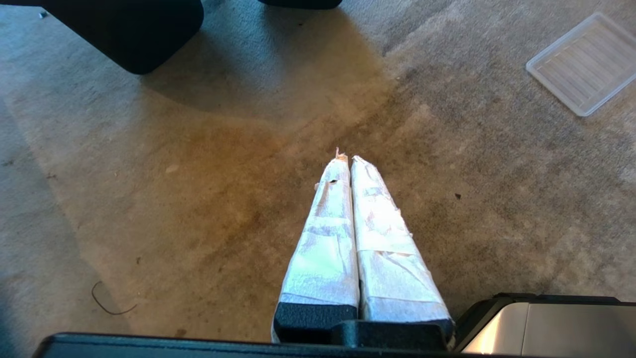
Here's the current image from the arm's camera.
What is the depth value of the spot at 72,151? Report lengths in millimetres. 732 mm.
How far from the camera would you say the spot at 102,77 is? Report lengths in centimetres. 79.3 cm.
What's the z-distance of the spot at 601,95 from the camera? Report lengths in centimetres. 75.5 cm.
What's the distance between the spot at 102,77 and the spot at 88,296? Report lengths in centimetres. 52.3 cm.
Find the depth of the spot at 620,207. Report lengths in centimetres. 67.2 cm.
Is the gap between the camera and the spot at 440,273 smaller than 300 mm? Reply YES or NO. NO.
